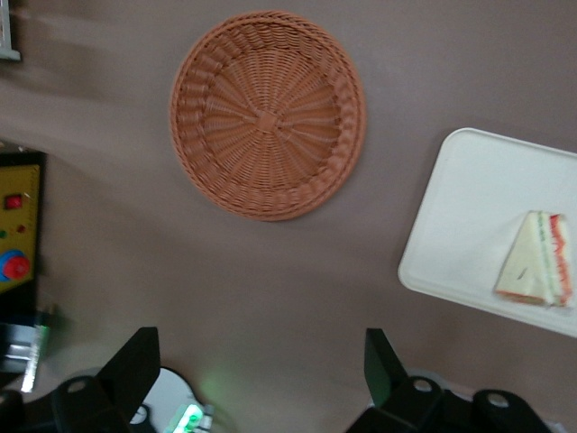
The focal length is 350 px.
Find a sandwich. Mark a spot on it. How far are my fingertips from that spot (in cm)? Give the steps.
Where the fingertips would meet: at (265, 333), depth ≈ 16.3 cm
Sandwich: at (536, 262), depth ≈ 53.7 cm
Forward = object depth − fingertip depth = 53.7 − 16.3 = 37.4 cm
Right of the fingertips ≈ 39.3 cm
Down from the fingertips ≈ 1.1 cm
Distance = √(forward² + right² + down²) = √(37.4² + 39.3² + 1.1²) = 54.3 cm
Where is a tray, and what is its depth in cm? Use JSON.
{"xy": [469, 216], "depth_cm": 54.0}
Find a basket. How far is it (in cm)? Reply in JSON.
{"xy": [268, 115], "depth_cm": 54.2}
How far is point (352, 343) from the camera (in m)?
0.622
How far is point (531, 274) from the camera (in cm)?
54.3
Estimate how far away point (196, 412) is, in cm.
69.3
